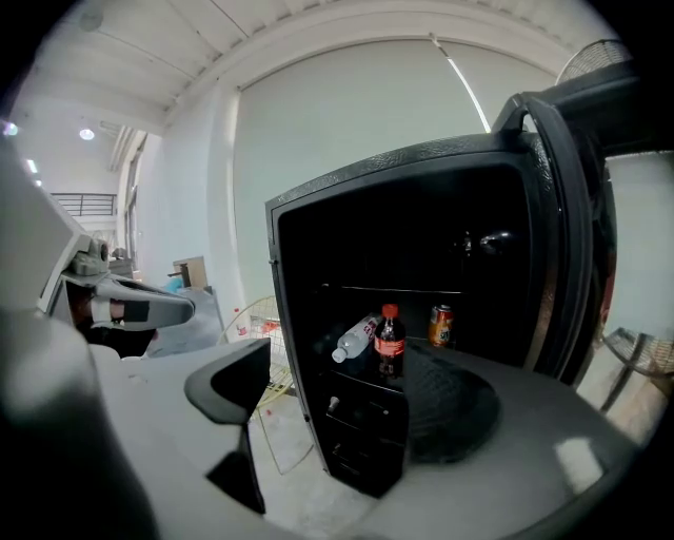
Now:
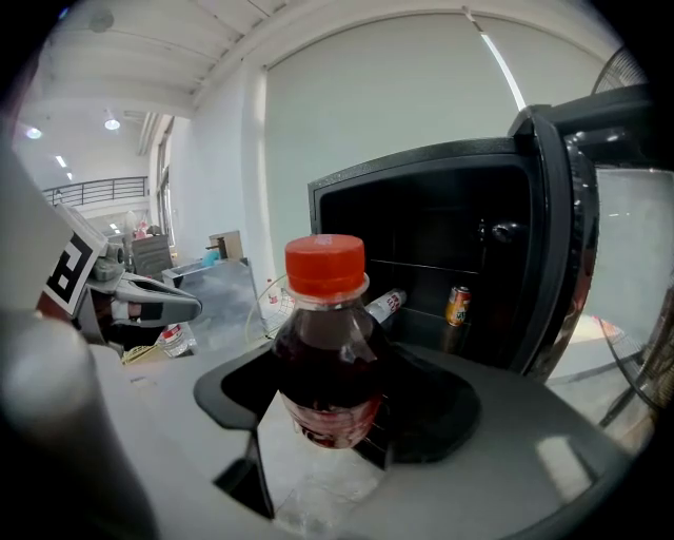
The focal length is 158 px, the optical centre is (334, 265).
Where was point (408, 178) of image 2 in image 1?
[378, 189]
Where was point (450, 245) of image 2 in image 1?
[425, 263]
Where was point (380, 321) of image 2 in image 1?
[358, 352]
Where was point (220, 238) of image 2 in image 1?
[183, 265]
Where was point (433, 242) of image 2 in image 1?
[407, 261]
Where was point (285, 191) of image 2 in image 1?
[253, 214]
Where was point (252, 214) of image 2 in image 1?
[217, 238]
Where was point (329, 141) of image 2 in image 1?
[297, 163]
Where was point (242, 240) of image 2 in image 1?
[206, 267]
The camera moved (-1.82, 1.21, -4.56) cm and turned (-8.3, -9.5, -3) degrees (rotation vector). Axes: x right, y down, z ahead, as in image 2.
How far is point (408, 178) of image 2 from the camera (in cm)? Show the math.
Match in image 1: (378, 189)
Lens distortion: too large to triangulate
Depth by eye ~ 18.2 cm
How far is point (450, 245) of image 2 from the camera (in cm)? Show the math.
Match in image 1: (425, 263)
Lens distortion: too large to triangulate
Depth by eye ~ 39.2 cm
